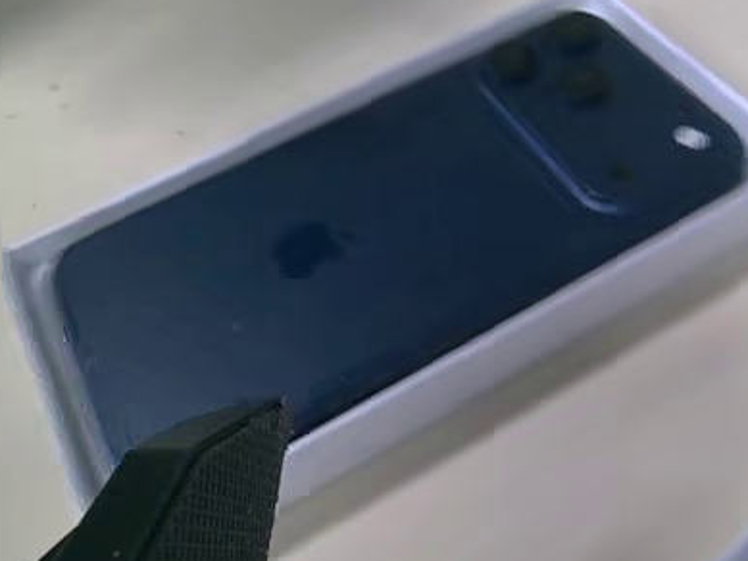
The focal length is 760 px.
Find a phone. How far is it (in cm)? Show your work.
Location: (316, 271)
Opposite edges: (83, 387), (699, 98)
Size in pixels = √((699 − 83)² + (387 − 98)²) = 680 px
Physical size ≈ 16.2 cm
Distance from the camera = focal length × physical size ÷ size in pixels = 760 × 16.2 ÷ 680 = 18.1 cm
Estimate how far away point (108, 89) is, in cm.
25.0
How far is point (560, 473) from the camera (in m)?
0.164
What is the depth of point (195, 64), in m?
0.251
